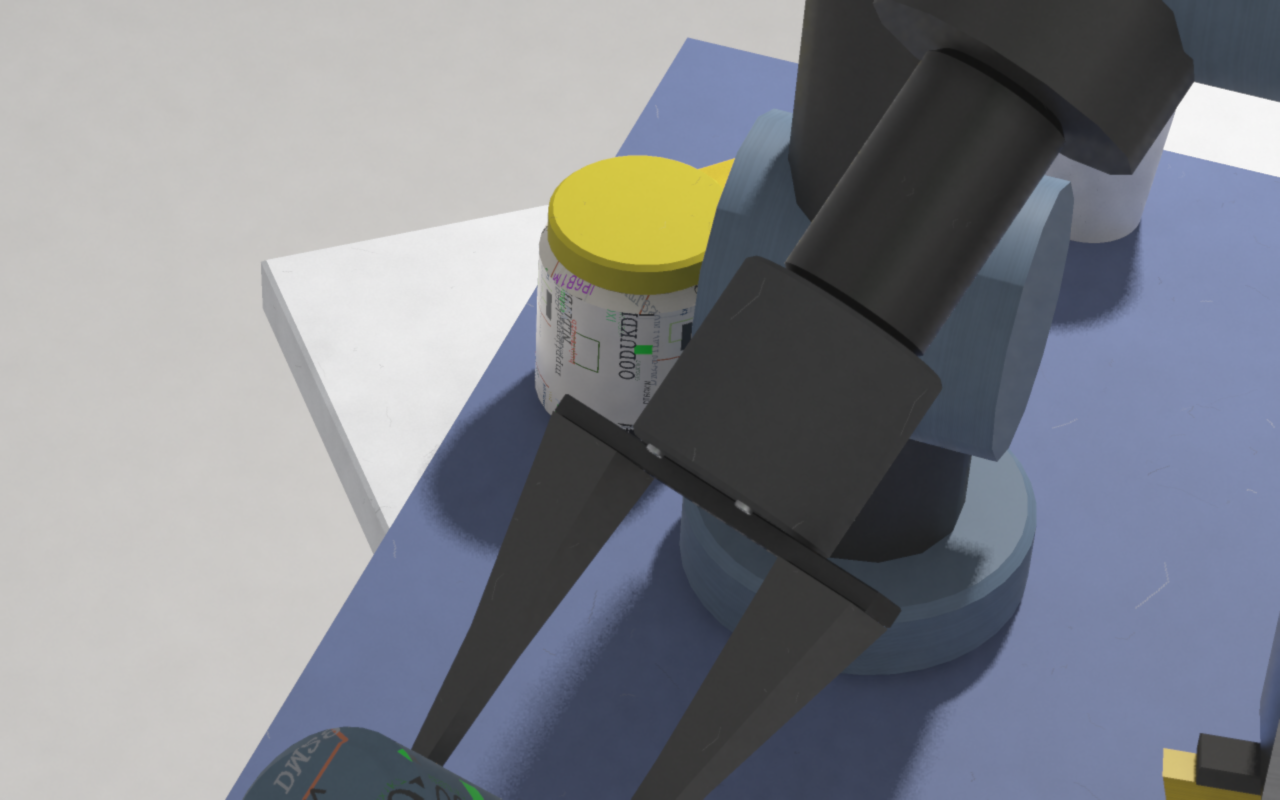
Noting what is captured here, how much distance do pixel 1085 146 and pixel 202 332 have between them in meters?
1.92

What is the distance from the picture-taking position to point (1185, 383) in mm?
1387

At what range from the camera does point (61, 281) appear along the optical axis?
9.048ft

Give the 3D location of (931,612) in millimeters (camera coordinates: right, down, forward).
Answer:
(107, 78, 1233)

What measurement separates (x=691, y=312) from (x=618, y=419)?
0.06 metres

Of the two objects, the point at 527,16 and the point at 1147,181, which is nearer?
the point at 1147,181

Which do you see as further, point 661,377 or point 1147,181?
point 1147,181

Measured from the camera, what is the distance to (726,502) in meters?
0.84

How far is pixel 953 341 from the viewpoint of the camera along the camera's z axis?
1.16 meters

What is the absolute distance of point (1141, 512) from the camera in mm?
1327

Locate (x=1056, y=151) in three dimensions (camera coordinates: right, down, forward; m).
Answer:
(0.106, -0.063, 0.851)

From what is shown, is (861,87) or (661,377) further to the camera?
(661,377)

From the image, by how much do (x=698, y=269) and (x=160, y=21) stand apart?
1838 millimetres

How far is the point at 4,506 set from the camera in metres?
2.55

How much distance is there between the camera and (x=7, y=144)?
9.499ft

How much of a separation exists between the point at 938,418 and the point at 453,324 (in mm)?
289

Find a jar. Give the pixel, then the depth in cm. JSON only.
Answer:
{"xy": [619, 281], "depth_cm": 128.4}

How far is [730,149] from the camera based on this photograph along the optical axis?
58.92 inches
